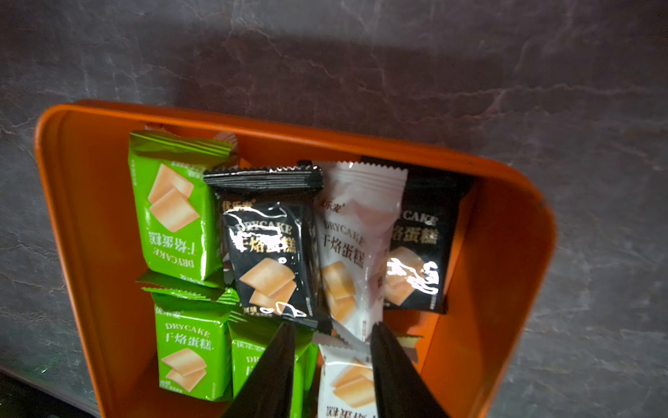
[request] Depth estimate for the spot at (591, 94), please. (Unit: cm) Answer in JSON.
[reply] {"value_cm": 10.4}
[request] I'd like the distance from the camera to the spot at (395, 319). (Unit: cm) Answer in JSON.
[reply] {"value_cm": 15.2}
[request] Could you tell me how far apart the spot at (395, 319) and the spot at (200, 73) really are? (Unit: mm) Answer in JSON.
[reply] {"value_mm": 181}
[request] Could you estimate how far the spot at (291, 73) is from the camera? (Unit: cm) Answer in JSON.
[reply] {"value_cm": 12.4}
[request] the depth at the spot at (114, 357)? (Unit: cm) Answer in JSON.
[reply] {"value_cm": 13.6}
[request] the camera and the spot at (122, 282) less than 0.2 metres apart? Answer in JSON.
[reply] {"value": true}
